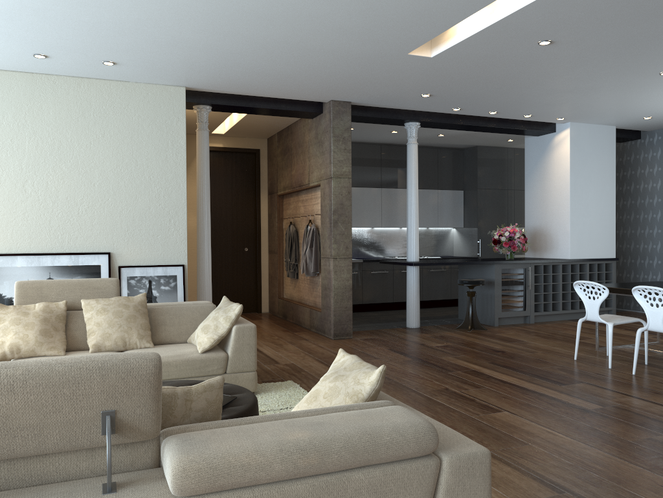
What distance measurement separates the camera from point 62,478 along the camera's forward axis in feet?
5.31

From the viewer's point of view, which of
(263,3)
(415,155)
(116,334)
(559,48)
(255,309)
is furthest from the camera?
(255,309)

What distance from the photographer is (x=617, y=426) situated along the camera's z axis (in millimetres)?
3822

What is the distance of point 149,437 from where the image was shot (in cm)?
165

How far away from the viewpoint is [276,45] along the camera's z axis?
5146 mm

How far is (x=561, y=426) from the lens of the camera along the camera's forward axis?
12.6ft

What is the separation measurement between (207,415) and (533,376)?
13.4 ft

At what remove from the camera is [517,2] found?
14.4 feet

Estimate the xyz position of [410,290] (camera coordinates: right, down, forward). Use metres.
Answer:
(1.12, 0.58, 8.13)

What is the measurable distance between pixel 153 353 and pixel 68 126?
17.1 feet

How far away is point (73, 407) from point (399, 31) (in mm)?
4168

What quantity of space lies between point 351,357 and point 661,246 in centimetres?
853

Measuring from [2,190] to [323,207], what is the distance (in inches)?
143

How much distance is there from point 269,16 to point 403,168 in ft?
21.0

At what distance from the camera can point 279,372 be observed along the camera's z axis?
215 inches

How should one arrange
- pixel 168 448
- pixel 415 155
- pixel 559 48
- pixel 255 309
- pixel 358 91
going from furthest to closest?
pixel 255 309 → pixel 415 155 → pixel 358 91 → pixel 559 48 → pixel 168 448

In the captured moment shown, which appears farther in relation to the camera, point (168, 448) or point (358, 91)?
point (358, 91)

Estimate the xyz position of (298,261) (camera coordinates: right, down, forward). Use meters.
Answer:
(-0.50, 0.19, 8.73)

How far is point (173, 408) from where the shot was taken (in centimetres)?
180

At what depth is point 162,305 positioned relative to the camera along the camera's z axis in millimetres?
5053

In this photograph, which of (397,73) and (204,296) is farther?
(204,296)

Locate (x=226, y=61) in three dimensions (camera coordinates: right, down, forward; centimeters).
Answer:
(-103, -182, 560)

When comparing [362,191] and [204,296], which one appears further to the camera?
[362,191]
